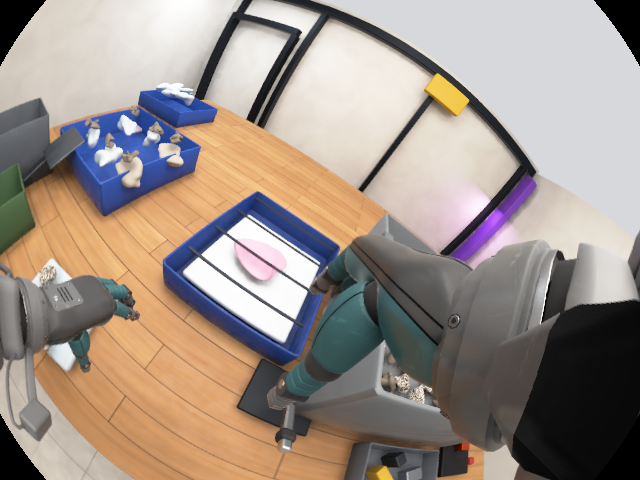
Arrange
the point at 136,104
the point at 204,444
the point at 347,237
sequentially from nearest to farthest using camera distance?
the point at 204,444 < the point at 347,237 < the point at 136,104

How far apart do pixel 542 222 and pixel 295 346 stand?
236.7 centimetres

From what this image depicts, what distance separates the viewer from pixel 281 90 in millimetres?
1943

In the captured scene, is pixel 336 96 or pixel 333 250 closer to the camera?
pixel 333 250

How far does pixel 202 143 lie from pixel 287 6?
1.95 metres

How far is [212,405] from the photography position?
0.42 metres

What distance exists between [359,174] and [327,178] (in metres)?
0.53

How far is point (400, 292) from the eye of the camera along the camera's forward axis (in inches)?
2.72

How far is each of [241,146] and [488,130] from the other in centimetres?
238.6

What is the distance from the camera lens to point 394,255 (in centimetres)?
9.0

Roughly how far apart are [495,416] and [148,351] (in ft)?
2.27

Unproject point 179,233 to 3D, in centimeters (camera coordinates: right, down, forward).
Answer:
(-54.8, -2.5, 73.5)

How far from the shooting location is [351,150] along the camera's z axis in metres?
2.16

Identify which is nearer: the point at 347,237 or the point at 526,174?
the point at 347,237

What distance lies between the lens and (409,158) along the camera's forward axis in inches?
79.96

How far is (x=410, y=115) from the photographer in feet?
5.92

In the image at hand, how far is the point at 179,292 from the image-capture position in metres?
0.55

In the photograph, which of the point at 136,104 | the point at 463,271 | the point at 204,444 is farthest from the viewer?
the point at 136,104

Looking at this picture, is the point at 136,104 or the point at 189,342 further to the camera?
the point at 136,104

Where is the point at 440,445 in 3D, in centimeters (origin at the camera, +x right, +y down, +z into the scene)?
(51.2, 87.4, 53.4)

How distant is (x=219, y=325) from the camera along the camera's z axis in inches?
22.59

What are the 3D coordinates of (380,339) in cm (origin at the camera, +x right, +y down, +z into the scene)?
(2.6, 4.2, 8.5)

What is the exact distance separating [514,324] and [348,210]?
1.66 m
